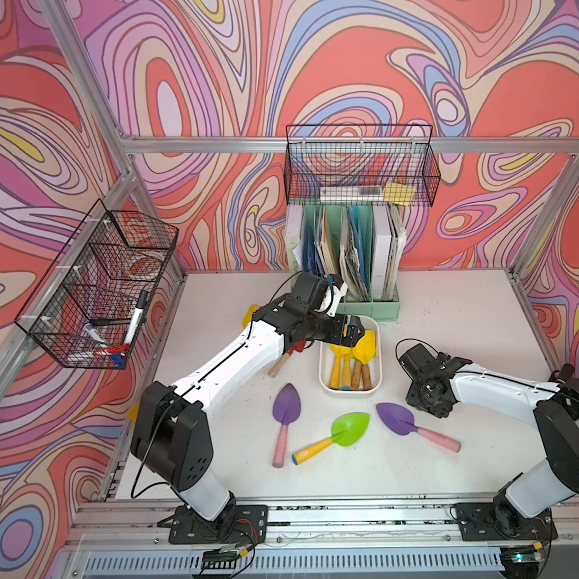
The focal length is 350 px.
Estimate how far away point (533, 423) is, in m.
0.506
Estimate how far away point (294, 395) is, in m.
0.931
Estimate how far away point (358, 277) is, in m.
1.014
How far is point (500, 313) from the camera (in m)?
1.114
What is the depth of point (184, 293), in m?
1.182
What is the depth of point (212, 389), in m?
0.473
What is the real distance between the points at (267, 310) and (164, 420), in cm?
22.5
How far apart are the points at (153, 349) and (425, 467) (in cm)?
84.6
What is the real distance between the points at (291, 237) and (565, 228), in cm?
79.7
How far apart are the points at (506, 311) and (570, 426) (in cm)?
72.3
